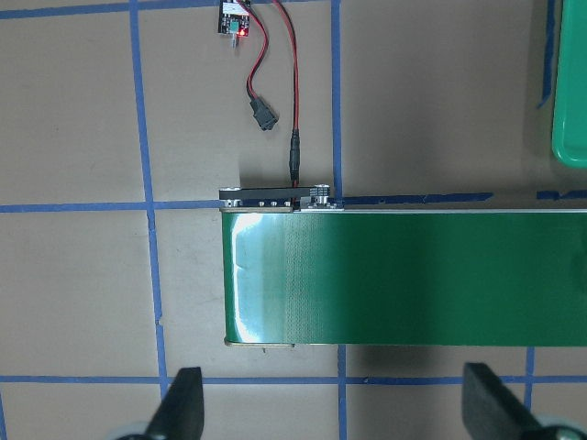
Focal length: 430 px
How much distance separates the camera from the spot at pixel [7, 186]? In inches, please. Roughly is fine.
roughly 22 inches
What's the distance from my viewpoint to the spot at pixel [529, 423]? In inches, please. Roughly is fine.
roughly 4 inches
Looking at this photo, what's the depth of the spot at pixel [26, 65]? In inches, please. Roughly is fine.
roughly 21 inches
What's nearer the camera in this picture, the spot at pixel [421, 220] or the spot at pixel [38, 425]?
the spot at pixel [421, 220]
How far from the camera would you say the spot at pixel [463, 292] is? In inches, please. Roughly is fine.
roughly 18 inches
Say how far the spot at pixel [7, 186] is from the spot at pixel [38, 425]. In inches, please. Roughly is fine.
roughly 13 inches
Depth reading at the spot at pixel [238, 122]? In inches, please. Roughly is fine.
roughly 20 inches
